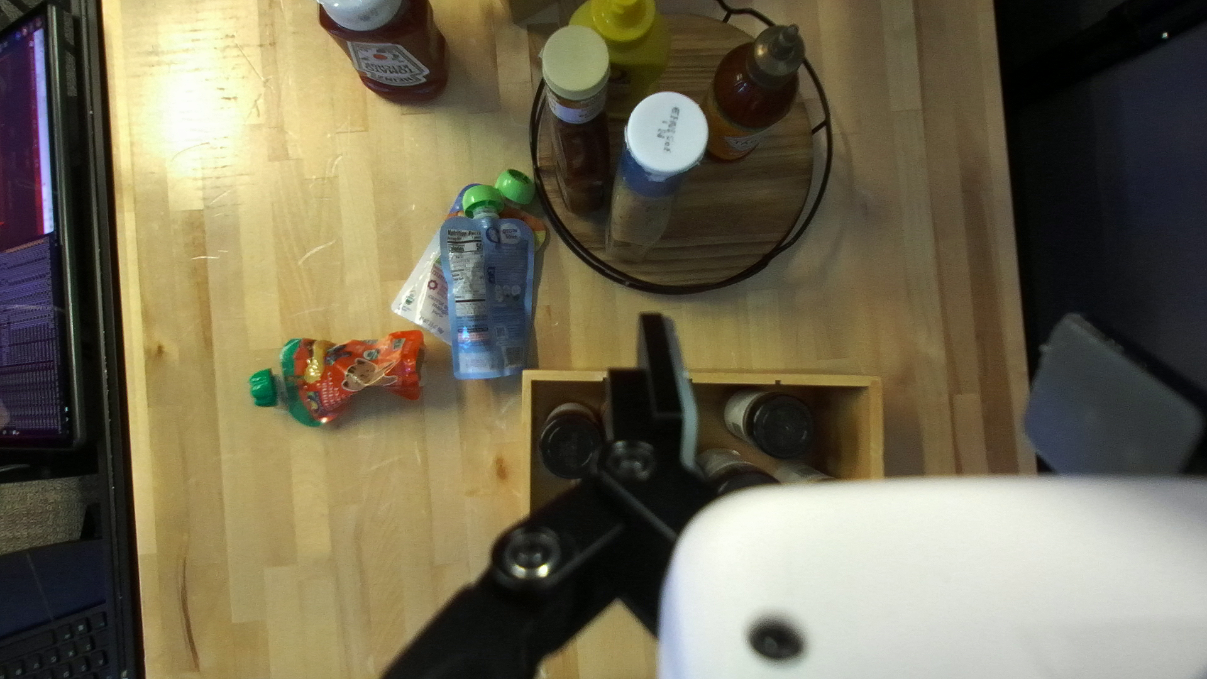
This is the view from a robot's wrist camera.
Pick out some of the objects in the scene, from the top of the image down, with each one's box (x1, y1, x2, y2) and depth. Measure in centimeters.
- red ketchup bottle: [319, 0, 448, 104]; 46.2 cm
- yellow mustard bottle: [570, 0, 670, 119]; 40.2 cm
- round wooden tray: [531, 14, 824, 293]; 54.1 cm
- spice jar: [541, 25, 611, 214]; 33.5 cm
- brown sauce bottle: [703, 25, 804, 161]; 41.1 cm
- spice jar: [605, 92, 708, 261]; 33.3 cm
- blue food pouch: [439, 185, 535, 379]; 52.7 cm
- white food pouch: [391, 231, 451, 344]; 52.8 cm
- red food pouch: [249, 330, 424, 426]; 52.1 cm
- wooden box: [521, 370, 884, 507]; 49.3 cm
- spice jar: [724, 389, 814, 459]; 44.7 cm
- spice jar: [537, 402, 603, 480]; 43.9 cm
- spice jar: [696, 448, 777, 495]; 46.2 cm
- spice jar: [773, 460, 834, 483]; 48.7 cm

